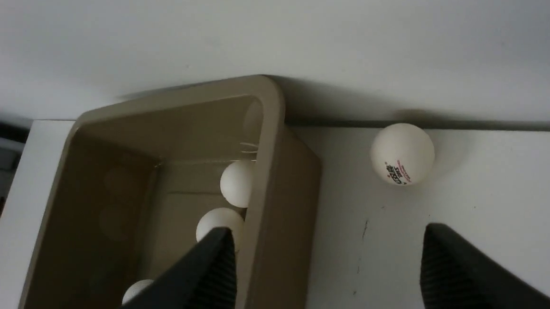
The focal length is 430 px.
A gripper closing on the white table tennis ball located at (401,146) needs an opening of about 1.5 inches.
